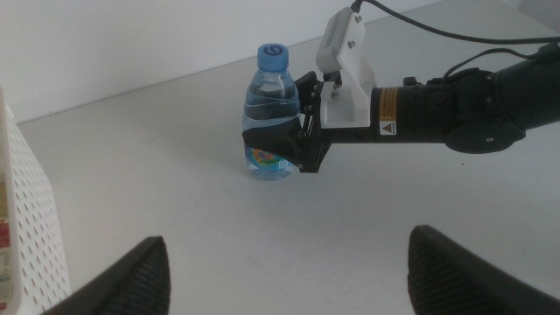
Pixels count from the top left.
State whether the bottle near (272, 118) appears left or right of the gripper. left
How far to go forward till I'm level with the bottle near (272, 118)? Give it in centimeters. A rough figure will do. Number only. 29
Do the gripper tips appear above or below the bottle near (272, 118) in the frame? below
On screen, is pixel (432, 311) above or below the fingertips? below
